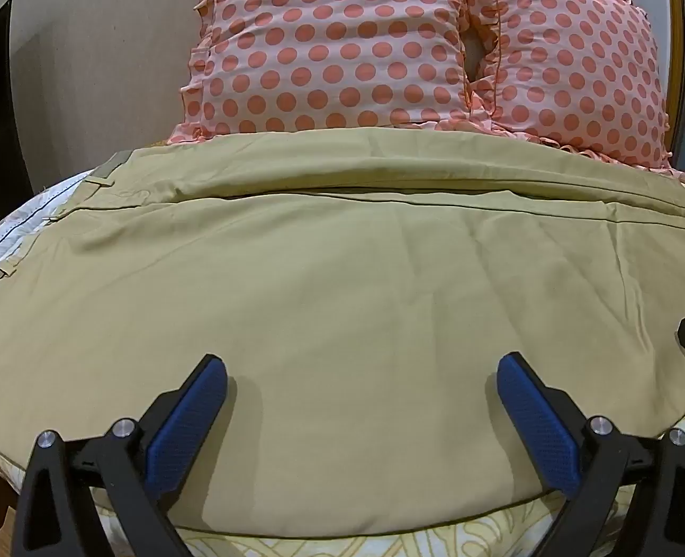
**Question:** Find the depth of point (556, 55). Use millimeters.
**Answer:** I'd say 328 millimeters.

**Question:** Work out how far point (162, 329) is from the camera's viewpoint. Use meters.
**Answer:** It's about 0.136 meters away.

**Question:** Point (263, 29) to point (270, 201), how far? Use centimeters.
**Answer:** I'd say 34.2 centimeters.

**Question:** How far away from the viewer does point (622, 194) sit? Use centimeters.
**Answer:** Estimated at 22.5 centimeters.

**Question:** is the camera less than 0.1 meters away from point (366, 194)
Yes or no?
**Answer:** no

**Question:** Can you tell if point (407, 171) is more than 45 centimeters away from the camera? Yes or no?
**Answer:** no

